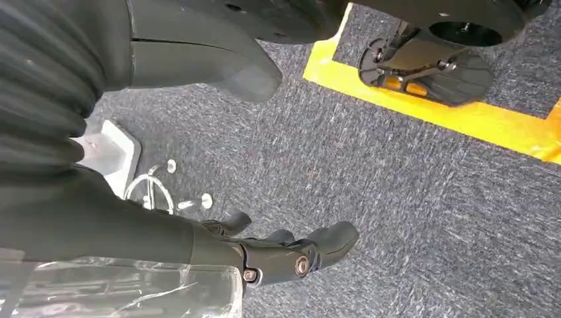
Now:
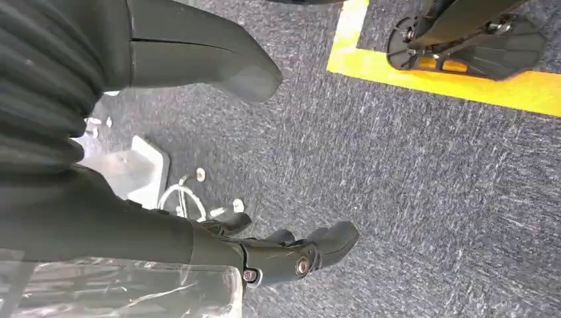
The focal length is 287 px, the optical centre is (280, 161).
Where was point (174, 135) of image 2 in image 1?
[148, 124]
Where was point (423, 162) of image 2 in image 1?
[382, 174]
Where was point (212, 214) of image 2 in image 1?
[180, 206]
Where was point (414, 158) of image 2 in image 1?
[375, 169]
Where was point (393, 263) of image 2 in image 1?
[348, 265]
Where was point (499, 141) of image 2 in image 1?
[448, 161]
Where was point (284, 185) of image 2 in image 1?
[253, 183]
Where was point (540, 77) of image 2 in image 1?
[486, 109]
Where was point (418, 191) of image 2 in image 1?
[376, 200]
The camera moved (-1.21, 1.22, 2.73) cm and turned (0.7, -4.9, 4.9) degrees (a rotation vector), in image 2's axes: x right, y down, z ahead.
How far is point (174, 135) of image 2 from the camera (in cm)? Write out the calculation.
Same point in image 1: (148, 124)
Lens distortion: small
With the camera's turn undone = (148, 124) rotated by (-0.7, 4.9, -4.9) degrees = (174, 139)
Shift in y = 139 − 135 = 4 px, too small to triangulate
Estimated depth ≈ 113.7 cm
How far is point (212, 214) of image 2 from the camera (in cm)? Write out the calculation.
Same point in image 1: (180, 206)
Lens distortion: small
With the camera's turn undone = (180, 206) rotated by (-0.7, 4.9, -4.9) degrees = (211, 216)
Shift in y = 216 − 214 = 2 px, too small to triangulate
Estimated depth ≈ 100.6 cm
